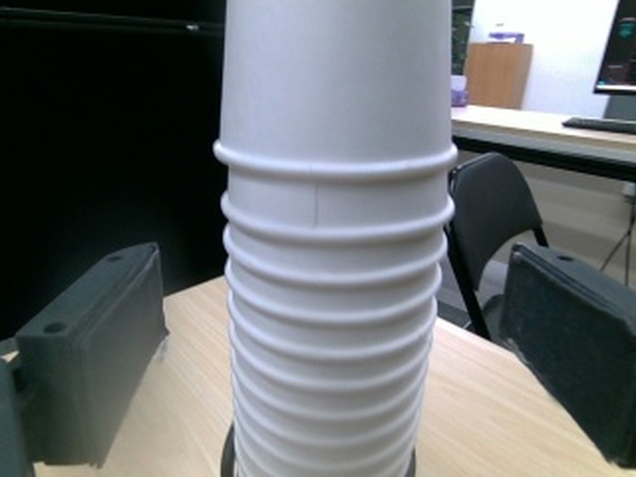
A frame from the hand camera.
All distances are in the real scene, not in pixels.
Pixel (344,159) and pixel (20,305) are 53.2in apart.
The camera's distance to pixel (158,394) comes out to 16.4in.
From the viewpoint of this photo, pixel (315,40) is 4.6in away.
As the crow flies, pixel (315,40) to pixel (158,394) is 15.6in.
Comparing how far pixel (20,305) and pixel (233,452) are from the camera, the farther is pixel (20,305).
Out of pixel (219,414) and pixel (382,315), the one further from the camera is pixel (219,414).
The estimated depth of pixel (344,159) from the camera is 4.9in.
